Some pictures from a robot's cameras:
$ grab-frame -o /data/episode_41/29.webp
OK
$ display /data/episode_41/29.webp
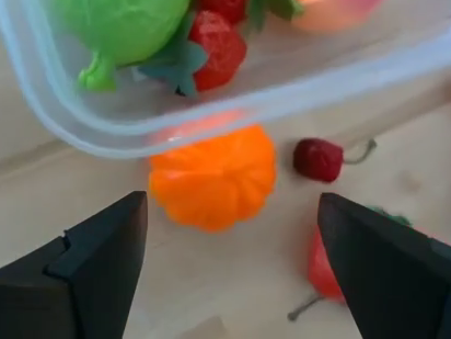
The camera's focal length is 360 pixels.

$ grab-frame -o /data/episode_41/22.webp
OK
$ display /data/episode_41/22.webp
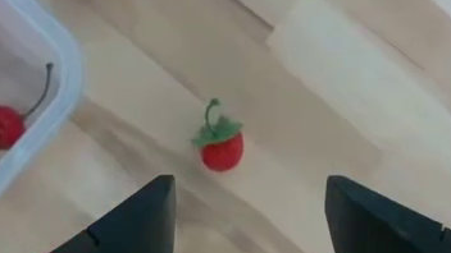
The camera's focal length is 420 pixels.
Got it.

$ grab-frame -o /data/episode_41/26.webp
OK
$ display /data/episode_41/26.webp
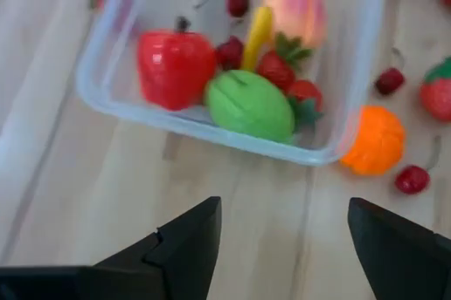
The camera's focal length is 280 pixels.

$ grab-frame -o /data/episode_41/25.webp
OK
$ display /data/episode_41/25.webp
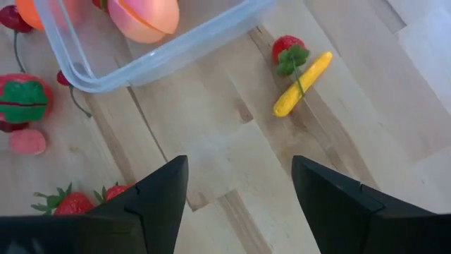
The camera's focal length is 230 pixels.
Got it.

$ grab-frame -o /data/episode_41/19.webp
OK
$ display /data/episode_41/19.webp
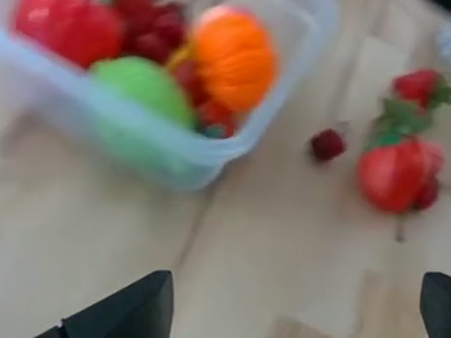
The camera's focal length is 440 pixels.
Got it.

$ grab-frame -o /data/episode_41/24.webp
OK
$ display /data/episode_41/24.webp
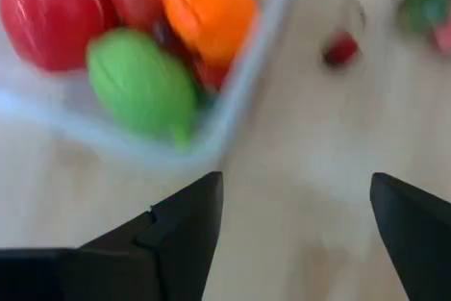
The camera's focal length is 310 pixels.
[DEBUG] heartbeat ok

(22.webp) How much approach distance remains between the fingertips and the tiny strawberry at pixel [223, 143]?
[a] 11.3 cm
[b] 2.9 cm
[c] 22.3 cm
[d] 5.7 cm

[a] 11.3 cm

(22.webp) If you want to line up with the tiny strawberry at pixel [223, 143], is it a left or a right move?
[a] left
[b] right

[a] left

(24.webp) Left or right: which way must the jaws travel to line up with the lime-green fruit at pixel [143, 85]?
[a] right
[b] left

[b] left

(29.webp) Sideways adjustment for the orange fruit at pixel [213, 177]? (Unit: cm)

left by 0.6 cm

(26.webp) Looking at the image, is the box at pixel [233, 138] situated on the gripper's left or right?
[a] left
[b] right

[a] left

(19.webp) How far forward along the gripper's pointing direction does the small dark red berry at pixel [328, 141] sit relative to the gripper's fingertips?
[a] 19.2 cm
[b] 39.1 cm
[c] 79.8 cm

[a] 19.2 cm

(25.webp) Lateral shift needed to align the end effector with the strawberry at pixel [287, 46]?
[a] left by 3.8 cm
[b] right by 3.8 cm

[b] right by 3.8 cm

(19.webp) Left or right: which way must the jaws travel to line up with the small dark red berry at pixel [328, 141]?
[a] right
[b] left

[a] right

